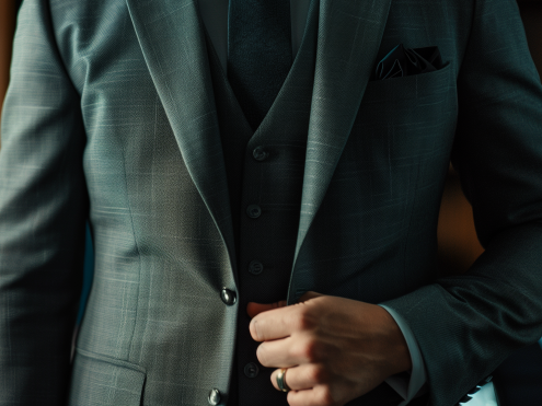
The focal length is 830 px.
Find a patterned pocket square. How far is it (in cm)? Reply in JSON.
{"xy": [407, 62], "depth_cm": 77.3}
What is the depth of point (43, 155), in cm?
86.1
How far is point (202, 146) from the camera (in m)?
0.768
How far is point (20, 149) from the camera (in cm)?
87.4
